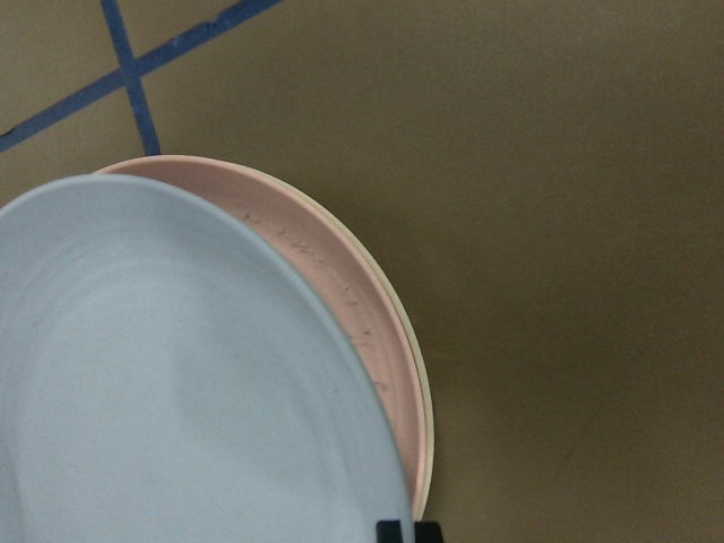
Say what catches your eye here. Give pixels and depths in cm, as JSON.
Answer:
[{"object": "pink plate", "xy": [329, 284], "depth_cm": 22.7}, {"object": "cream plate", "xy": [427, 396], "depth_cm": 21.3}, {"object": "blue plate", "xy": [171, 386], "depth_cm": 19.5}]

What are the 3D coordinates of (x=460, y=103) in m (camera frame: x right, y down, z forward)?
(0.042, -0.071, 0.224)

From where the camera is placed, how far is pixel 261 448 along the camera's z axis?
0.187 metres

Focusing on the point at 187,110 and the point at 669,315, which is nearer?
the point at 669,315

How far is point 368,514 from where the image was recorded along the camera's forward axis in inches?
7.01

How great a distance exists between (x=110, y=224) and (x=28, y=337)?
63 mm

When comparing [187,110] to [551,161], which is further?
[187,110]

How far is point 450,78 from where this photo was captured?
0.225 meters

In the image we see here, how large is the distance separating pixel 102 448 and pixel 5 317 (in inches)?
2.58

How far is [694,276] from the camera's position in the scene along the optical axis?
20.3 centimetres

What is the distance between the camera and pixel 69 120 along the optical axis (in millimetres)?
291

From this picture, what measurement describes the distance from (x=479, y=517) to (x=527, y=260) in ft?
0.386

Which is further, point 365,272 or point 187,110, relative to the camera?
point 187,110

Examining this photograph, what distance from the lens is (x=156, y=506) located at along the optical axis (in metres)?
0.198

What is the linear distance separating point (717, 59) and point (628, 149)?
1.72 inches

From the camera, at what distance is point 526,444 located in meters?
0.227

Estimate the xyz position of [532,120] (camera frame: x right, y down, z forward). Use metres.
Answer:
(0.070, -0.062, 0.216)

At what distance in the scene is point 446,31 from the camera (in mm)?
224
